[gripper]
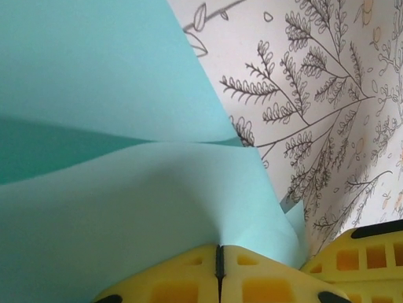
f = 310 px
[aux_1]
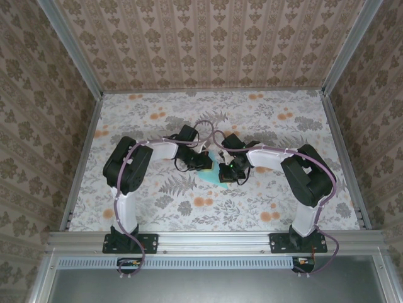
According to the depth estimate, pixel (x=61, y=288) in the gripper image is 6.2 centimetres from the camera.
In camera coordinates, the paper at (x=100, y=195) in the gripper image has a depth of 6.4 centimetres.
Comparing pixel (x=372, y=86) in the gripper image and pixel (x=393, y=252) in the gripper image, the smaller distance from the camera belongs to pixel (x=393, y=252) in the gripper image.
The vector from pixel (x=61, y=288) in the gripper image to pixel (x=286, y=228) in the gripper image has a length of 8.5 centimetres.
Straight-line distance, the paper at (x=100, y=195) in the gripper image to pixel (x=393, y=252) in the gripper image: 11.4 centimetres.
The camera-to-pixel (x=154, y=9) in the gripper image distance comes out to 6.2 centimetres.
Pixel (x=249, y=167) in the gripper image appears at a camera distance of 9.5 centimetres.
